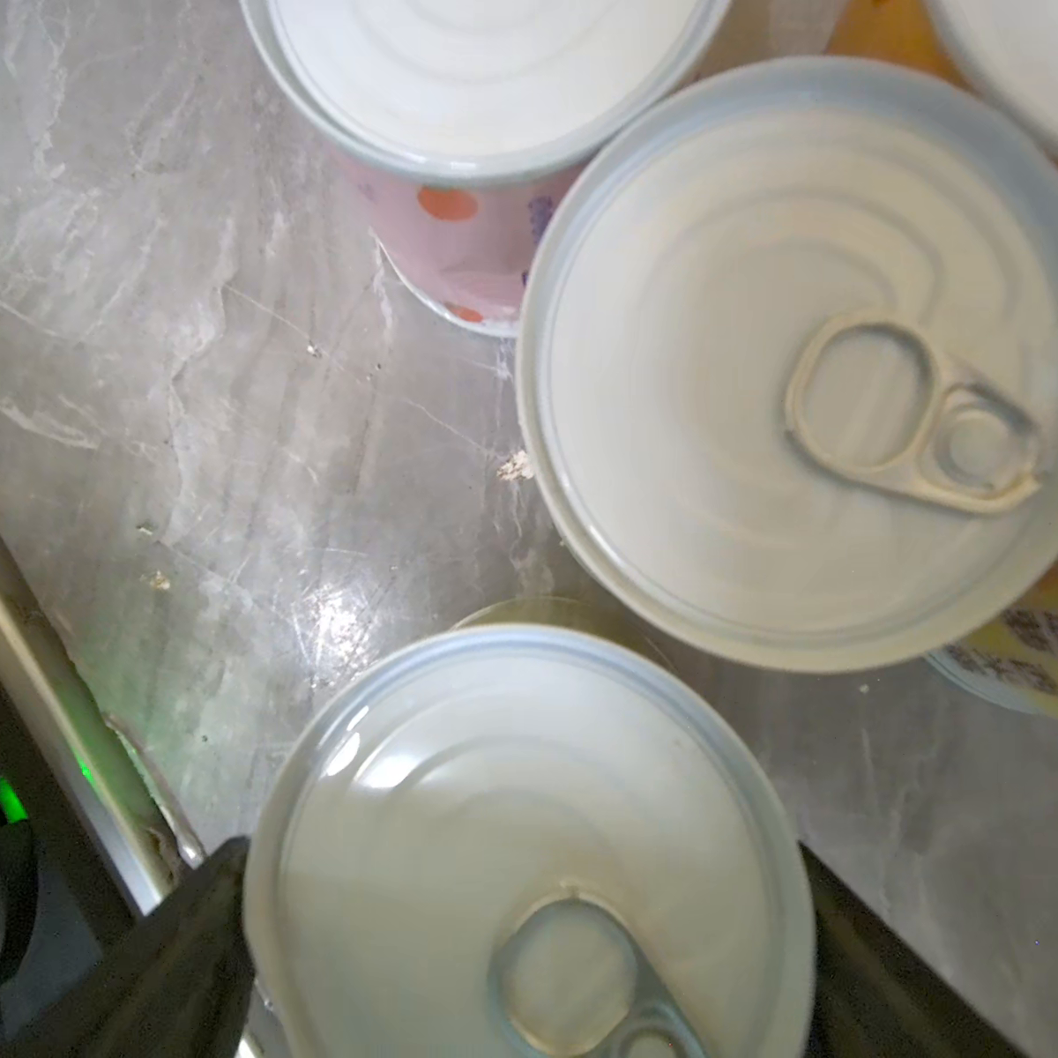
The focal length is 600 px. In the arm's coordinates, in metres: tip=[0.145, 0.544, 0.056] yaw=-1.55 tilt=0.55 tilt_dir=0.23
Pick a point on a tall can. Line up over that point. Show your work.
Tall can: at (463, 100)
Going straight down, the gripper lands at: (502, 871)
Gap right in the picture: about -0.005 m
Gap up in the picture: about 0.106 m
Picture right, in the arm's axes = (cos(yaw), sin(yaw)) = (cos(-1.55), sin(-1.55)) = (0.021, -1.000)
Picture up, in the arm's axes = (-sin(yaw), cos(yaw)) = (1.000, 0.021)
Move = gap right * picture right + gap up * picture up = -0.005 * (0.021, -1.000) + 0.106 * (1.000, 0.021) = (0.106, 0.007) m
Target = tip + move = (0.145, 0.544) + (0.106, 0.007) = (0.251, 0.551) m
Distance to move = sqrt(0.106^2 + 0.007^2) = 0.106 m
Lined up to begin with (within 0.02 m)? 0.106 >= 0.02, so no
